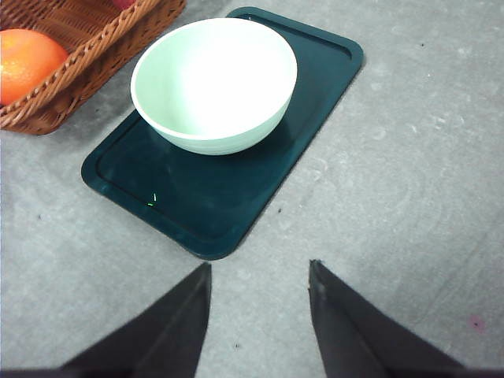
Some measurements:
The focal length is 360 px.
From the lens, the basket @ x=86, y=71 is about 33.7 centimeters away.
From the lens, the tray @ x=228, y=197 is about 29.9 centimeters away.
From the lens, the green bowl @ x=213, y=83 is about 33.8 centimeters away.
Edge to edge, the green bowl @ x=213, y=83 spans 12.7 centimeters.
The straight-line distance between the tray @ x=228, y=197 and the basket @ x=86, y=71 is 18.4 centimeters.
